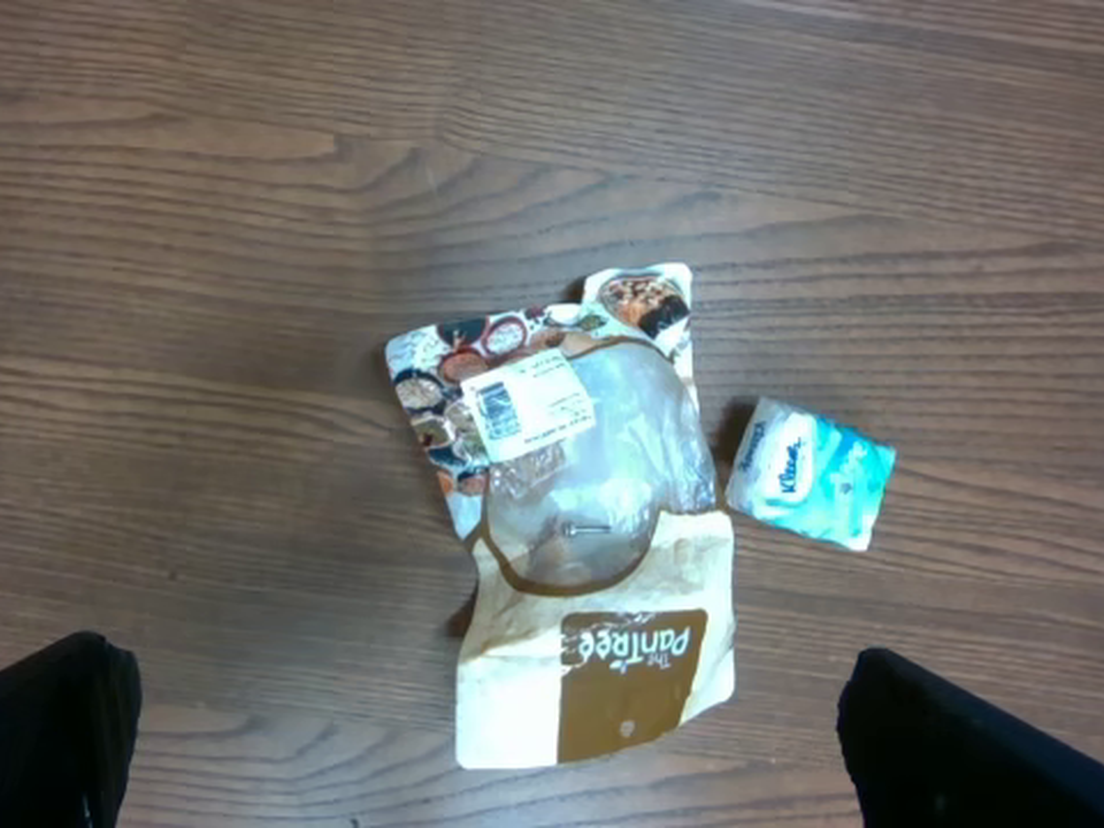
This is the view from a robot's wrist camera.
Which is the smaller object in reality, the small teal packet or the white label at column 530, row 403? the white label
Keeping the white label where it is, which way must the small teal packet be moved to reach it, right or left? left
